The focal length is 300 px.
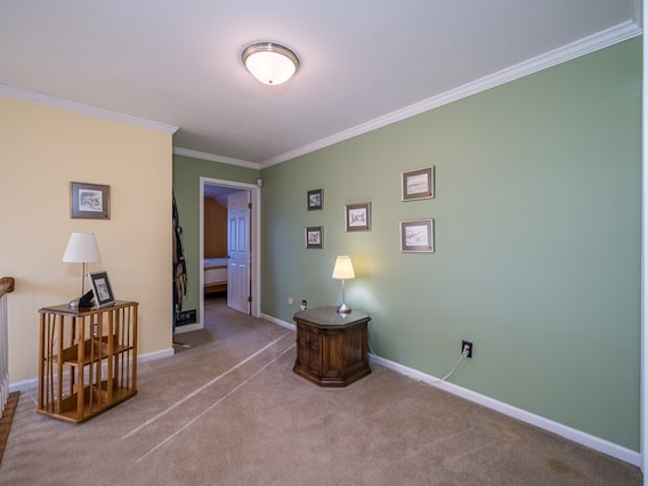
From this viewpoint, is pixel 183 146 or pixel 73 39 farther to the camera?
pixel 183 146

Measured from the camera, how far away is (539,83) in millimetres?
2106

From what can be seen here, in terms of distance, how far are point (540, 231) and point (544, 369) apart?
943 millimetres

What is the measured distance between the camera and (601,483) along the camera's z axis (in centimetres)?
162

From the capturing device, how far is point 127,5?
5.16 ft

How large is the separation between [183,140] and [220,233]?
4034 millimetres

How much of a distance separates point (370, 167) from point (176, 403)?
276 centimetres

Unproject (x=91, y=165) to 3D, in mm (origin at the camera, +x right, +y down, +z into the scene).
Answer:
(-2185, -725, 2797)

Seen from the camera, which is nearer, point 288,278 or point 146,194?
point 146,194

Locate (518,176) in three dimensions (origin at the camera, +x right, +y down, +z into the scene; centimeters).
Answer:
(140, -48, 219)

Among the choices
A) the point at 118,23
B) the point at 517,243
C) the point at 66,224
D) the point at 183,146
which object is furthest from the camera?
the point at 183,146

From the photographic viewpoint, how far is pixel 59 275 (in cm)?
265

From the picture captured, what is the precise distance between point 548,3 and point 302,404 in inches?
116

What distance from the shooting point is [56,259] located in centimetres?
263

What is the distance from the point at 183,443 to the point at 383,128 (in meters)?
3.08

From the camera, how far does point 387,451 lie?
6.05 feet

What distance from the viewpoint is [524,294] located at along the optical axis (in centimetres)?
218

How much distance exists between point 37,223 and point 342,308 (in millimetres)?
2835

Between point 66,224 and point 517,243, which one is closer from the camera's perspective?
point 517,243

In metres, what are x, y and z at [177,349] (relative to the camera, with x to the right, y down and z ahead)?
(-1.70, 1.23, 3.45)

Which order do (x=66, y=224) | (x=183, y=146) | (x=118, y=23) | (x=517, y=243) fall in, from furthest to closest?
(x=183, y=146) → (x=66, y=224) → (x=517, y=243) → (x=118, y=23)

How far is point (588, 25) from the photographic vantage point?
1768mm

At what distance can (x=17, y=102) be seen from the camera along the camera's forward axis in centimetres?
246
